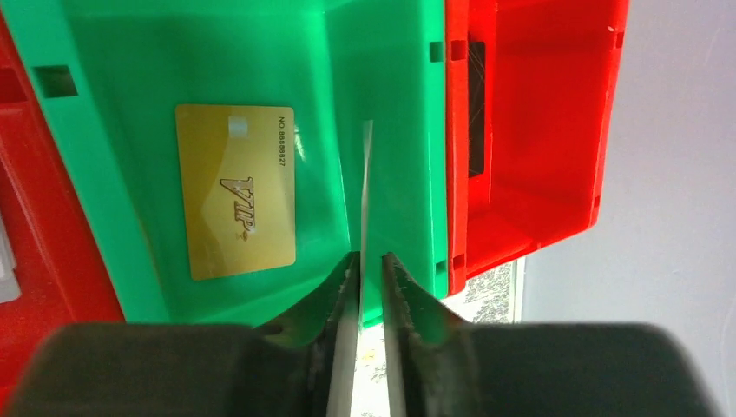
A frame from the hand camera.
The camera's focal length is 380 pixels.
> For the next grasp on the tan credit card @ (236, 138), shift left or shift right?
left
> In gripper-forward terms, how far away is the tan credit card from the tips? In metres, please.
approx. 0.062 meters
